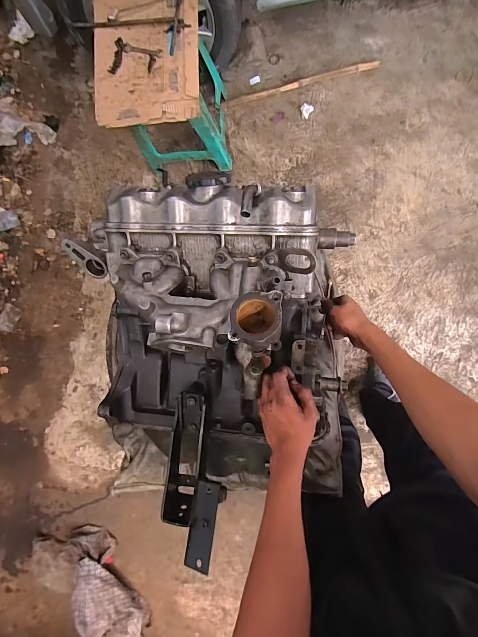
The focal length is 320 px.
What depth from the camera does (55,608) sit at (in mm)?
1339

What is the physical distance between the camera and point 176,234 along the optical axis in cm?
47.0

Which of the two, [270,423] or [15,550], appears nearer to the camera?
[270,423]

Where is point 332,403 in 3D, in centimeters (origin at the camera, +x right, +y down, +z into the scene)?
(19.8, 18.1, 67.7)

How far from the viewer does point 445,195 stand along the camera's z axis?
3.763 ft

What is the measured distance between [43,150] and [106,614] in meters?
1.82

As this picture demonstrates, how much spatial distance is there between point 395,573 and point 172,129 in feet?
4.98

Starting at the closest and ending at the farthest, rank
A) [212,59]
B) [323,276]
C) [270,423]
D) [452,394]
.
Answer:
[452,394], [270,423], [323,276], [212,59]

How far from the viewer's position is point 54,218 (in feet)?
4.45

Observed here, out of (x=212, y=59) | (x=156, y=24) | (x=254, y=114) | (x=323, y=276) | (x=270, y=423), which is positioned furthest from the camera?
(x=254, y=114)

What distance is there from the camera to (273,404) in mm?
457

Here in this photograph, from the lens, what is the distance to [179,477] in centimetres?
52.7

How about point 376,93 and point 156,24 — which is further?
point 376,93

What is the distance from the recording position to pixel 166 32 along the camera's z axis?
82.8cm

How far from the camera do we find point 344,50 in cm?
119.2

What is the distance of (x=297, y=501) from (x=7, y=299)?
57.52 inches

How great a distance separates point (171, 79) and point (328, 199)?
66.8cm

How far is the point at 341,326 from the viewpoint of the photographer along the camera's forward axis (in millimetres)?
525

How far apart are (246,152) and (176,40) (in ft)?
1.59

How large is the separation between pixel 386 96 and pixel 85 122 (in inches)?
46.87

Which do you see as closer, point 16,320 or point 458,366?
point 458,366

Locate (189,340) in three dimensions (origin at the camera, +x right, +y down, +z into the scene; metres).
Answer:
(-0.061, 0.027, 0.398)

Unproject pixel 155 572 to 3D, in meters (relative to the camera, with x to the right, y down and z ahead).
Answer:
(-0.334, 1.017, 1.279)
